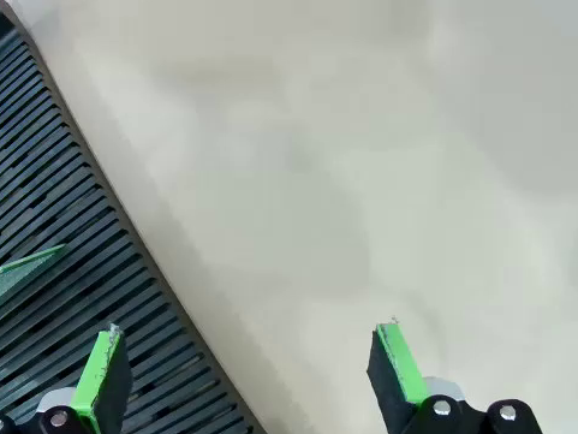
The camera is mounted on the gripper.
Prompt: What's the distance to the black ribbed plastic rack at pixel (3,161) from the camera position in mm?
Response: approx. 232 mm

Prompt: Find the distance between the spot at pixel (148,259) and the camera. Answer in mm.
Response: approx. 235 mm

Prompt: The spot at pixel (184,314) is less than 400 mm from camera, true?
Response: yes

